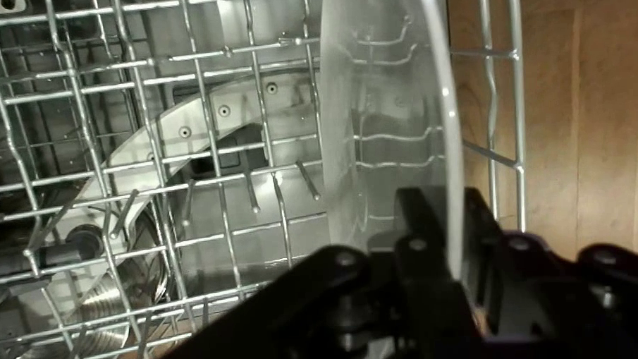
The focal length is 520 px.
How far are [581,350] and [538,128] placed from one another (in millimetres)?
1064

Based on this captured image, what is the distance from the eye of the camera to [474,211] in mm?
150

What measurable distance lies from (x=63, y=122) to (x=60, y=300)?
0.429m

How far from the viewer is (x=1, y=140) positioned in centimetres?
74.2

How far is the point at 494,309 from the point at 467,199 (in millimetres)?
39

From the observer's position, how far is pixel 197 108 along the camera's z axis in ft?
1.337

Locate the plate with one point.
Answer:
(388,125)

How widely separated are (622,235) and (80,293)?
3.792 feet

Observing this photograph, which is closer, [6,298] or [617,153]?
[6,298]

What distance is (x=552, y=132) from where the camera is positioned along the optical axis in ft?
3.478

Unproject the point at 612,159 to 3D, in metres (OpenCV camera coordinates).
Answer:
(0.648, -0.044, 1.104)

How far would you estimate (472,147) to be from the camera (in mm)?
320

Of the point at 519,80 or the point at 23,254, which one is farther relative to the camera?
the point at 23,254

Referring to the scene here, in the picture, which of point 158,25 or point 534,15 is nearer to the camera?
point 158,25

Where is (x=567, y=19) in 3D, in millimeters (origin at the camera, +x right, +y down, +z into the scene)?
(498, -321, 1006)

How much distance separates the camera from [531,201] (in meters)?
1.092

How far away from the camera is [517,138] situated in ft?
0.874

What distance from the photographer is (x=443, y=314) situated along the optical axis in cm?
9.4
